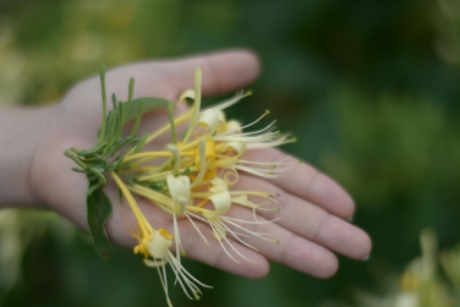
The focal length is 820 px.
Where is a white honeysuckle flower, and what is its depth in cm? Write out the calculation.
Location: (179, 191)
Endpoints: (176, 176), (182, 212)
Apparent span = √((182 - 176)² + (212 - 176)²) = 36 px
Physical span ≈ 1.7 cm
Depth = focal length · physical span / apparent span = 820 · 1.7 / 36 = 38.7 cm
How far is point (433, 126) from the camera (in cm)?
53.7
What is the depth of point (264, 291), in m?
0.561
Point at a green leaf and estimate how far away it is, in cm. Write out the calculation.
Location: (99, 220)
Endpoints: (94, 181), (105, 261)
Apparent span = √((105 - 94)² + (261 - 181)²) = 81 px
Physical span ≈ 4.0 cm
Depth = focal length · physical span / apparent span = 820 · 4.0 / 81 = 40.5 cm
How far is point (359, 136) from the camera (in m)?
0.559
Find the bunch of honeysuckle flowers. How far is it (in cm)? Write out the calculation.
Location: (178, 177)
Endpoints: (65, 153), (273, 197)
Apparent span = √((273 - 65)² + (197 - 153)²) = 213 px
Physical span ≈ 10.5 cm
Depth = focal length · physical span / apparent span = 820 · 10.5 / 213 = 40.4 cm
